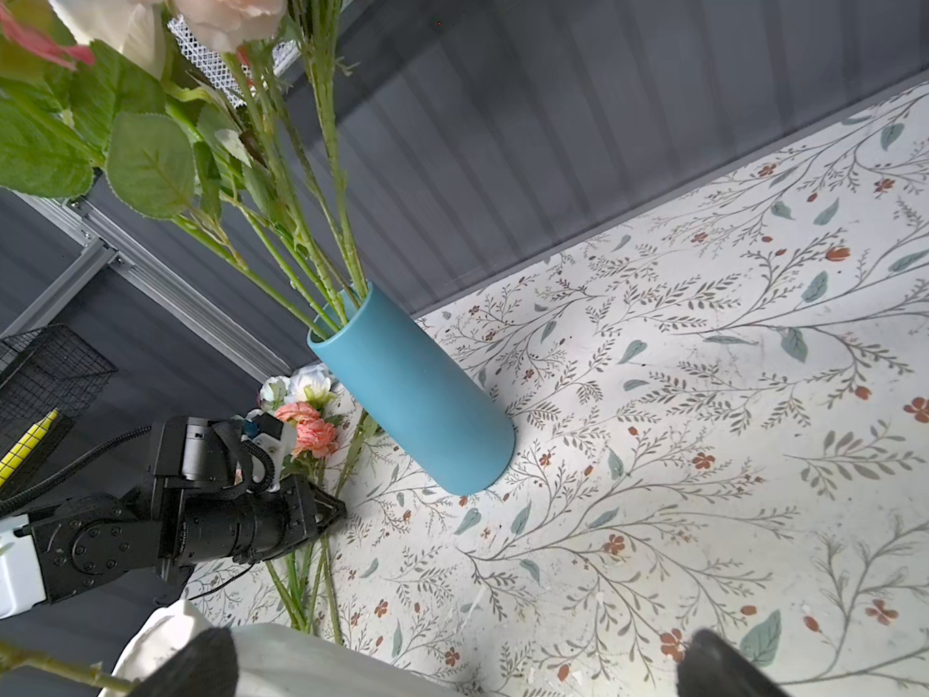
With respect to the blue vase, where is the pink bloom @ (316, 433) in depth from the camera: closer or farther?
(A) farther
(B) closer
A
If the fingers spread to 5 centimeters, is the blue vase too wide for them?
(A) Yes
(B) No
A
